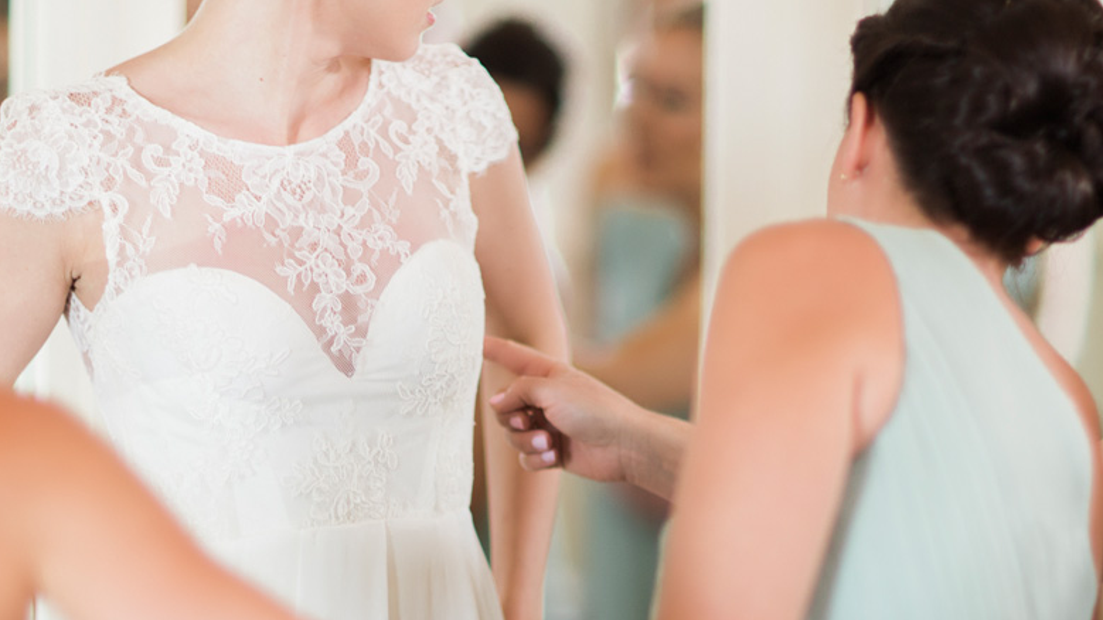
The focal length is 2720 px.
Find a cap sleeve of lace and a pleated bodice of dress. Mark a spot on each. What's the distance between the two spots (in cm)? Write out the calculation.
Cap sleeve of lace: at (41, 156), depth ≈ 232.7 cm
Pleated bodice of dress: at (959, 537), depth ≈ 190.5 cm
Offset across the image ≈ 79.8 cm
Depth offset = 232.7 - 190.5 = 42.2 cm
Distance = √(offset across the image² + depth offset²) = √(79.8² + 42.2²) = 90.3 cm
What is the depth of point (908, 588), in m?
1.910
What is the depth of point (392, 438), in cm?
243.3
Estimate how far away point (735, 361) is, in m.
1.868
